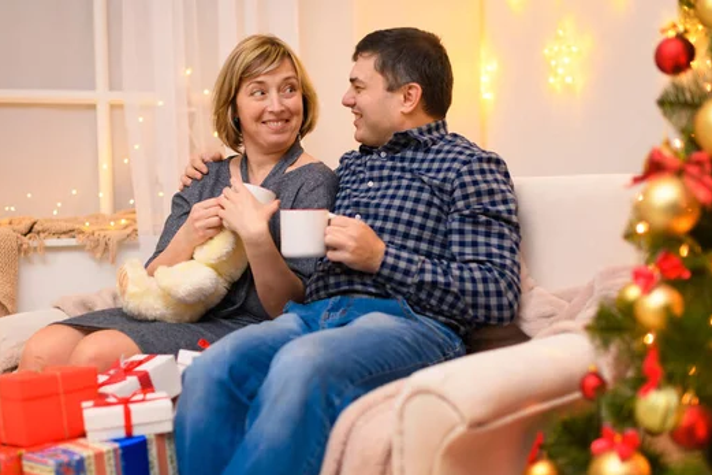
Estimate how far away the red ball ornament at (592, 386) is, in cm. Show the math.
Opposite edges: (581, 394), (603, 377)
Physical size: about 3.5 cm
Size in pixels = sqrt((603 - 581)^2 + (394 - 377)^2) = 28 px
Focal length: about 900 px
Distance = focal length * physical size / size in pixels = 900 * 3.5 / 28 = 112.5 cm
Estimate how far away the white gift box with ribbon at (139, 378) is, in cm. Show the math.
Opposite edges: (98, 376), (181, 379)
Physical size: about 15.2 cm
Size in pixels = sqrt((181 - 98)^2 + (379 - 376)^2) = 83 px
Distance = focal length * physical size / size in pixels = 900 * 15.2 / 83 = 164.8 cm
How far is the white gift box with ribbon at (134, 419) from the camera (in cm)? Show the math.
Opposite edges: (83, 422), (174, 410)
Physical size: about 15.4 cm
Size in pixels = sqrt((174 - 83)^2 + (422 - 410)^2) = 92 px
Distance = focal length * physical size / size in pixels = 900 * 15.4 / 92 = 150.7 cm
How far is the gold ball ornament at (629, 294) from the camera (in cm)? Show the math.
Opposite edges: (620, 301), (638, 286)
Physical size: about 2.7 cm
Size in pixels = sqrt((638 - 620)^2 + (301 - 286)^2) = 23 px
Distance = focal length * physical size / size in pixels = 900 * 2.7 / 23 = 105.7 cm
